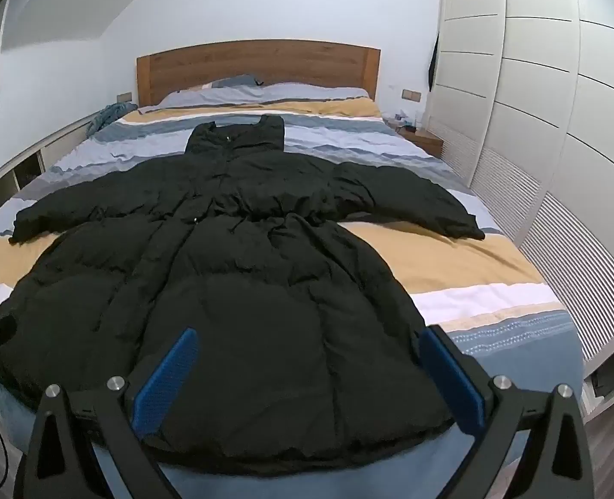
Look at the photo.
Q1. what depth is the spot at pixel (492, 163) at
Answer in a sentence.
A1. The range from the camera to the spot at pixel (492, 163) is 116.3 cm.

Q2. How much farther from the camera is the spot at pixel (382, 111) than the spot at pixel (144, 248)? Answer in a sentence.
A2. Measured from the camera, the spot at pixel (382, 111) sits behind the spot at pixel (144, 248) by 151.7 cm.

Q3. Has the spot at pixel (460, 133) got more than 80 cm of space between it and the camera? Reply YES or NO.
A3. YES

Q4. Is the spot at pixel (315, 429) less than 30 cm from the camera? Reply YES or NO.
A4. YES

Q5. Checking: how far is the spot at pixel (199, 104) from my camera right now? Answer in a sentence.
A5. The camera depth at the spot at pixel (199, 104) is 138.0 cm.

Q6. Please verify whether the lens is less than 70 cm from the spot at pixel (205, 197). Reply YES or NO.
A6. YES

